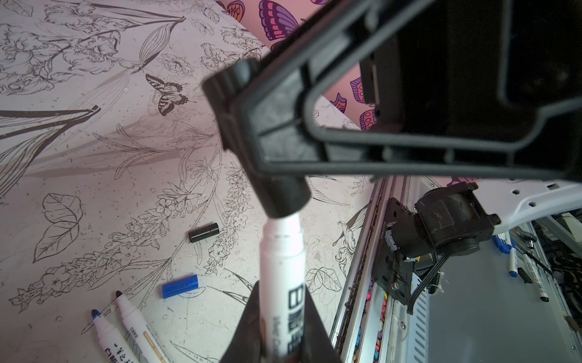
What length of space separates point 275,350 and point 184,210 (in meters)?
0.238

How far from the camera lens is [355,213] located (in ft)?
1.307

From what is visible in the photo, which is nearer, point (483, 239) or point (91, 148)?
point (91, 148)

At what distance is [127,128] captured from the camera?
288mm

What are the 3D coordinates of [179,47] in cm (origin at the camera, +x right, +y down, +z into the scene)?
(-20.7, -25.2, 42.4)

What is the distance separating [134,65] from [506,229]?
1.963 feet

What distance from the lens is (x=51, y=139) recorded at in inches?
9.50

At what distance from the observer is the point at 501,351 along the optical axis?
37.1 cm

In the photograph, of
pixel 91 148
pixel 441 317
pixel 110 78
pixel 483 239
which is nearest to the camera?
pixel 91 148

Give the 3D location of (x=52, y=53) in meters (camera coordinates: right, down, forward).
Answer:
(-0.330, -0.169, 0.297)

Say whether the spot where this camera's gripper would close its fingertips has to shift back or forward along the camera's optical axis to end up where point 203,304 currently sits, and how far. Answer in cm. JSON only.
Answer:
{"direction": "forward", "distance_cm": 13.0}

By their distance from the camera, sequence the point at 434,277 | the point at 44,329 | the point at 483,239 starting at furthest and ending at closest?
1. the point at 434,277
2. the point at 483,239
3. the point at 44,329

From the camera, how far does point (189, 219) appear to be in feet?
0.860

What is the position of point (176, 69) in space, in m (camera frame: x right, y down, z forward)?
(-0.194, -0.190, 0.388)

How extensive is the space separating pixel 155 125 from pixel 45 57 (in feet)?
0.557

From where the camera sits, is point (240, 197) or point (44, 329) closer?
point (44, 329)

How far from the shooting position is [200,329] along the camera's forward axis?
212 mm

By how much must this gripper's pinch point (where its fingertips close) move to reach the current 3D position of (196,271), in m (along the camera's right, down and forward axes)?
(-0.095, 0.051, 0.143)

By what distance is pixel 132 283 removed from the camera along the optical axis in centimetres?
20.8

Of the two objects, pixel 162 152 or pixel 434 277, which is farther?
pixel 434 277

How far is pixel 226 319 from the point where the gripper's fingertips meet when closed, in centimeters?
17.3

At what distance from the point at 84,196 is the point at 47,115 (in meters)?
0.118

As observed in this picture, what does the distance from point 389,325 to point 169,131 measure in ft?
1.412

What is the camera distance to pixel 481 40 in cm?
4.9

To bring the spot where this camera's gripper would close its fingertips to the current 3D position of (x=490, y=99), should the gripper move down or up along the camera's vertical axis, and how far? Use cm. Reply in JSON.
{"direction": "up", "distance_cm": 6.9}

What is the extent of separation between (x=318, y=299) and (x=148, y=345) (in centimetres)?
19.7

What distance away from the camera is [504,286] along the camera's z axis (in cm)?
47.1
